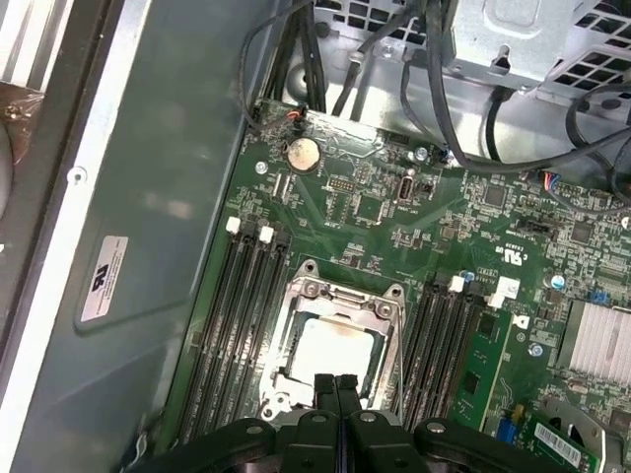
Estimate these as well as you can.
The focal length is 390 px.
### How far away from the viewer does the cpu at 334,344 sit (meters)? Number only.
0.234

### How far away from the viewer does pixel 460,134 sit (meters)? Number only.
0.259

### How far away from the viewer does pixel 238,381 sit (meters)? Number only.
0.240

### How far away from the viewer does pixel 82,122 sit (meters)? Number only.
0.097

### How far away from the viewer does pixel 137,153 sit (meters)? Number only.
0.127

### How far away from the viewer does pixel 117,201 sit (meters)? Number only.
0.127

